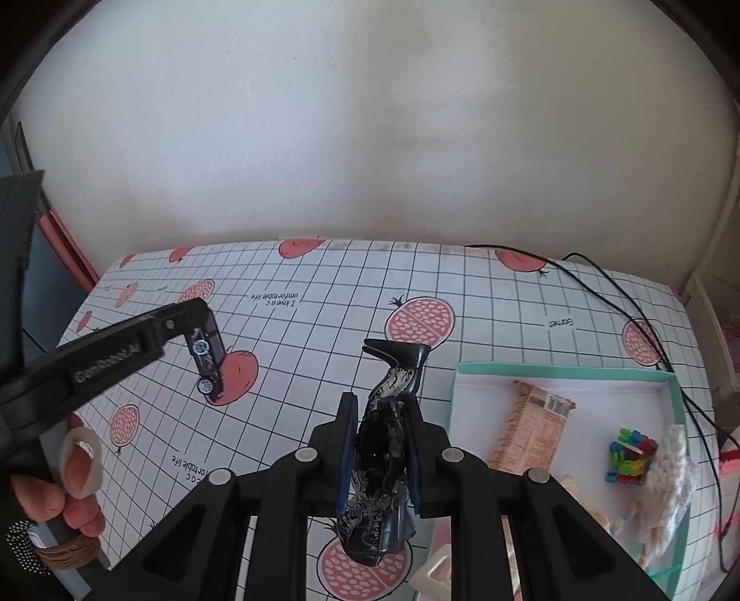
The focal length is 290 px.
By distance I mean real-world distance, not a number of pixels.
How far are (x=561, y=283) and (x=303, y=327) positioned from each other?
0.288 meters

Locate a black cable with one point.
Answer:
[594, 292]

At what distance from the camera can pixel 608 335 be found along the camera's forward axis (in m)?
0.220

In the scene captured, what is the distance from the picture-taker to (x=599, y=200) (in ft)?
0.863

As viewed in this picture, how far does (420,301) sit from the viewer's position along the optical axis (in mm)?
281

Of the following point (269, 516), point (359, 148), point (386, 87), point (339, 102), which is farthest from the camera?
point (359, 148)

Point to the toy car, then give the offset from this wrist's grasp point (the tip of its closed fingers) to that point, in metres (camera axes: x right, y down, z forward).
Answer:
(208, 354), offset (-0.108, -0.018, 0.031)

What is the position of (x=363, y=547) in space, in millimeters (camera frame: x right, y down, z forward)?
(-5, 88, 87)

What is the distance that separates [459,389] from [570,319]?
146mm

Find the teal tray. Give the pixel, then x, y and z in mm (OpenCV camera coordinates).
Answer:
(555, 370), at (138, 35, 184)

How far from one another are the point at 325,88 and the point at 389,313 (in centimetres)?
29.3

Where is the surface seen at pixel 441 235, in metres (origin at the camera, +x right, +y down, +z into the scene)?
(0.097, -0.132, 0.396)

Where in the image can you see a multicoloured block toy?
(632, 456)

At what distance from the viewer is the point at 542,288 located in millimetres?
269

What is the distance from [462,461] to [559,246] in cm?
38.9

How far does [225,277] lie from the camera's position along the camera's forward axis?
36.3 cm

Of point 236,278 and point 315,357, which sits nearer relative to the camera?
point 315,357

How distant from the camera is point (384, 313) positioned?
279 millimetres

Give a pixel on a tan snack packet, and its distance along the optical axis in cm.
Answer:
(532, 430), 16.2 cm

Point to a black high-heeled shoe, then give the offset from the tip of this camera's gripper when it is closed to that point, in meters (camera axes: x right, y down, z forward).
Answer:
[386,444], offset (0.003, 0.008, -0.029)

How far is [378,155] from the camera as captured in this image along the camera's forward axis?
325 mm

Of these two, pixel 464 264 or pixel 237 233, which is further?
pixel 237 233

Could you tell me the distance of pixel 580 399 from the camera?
0.186 metres
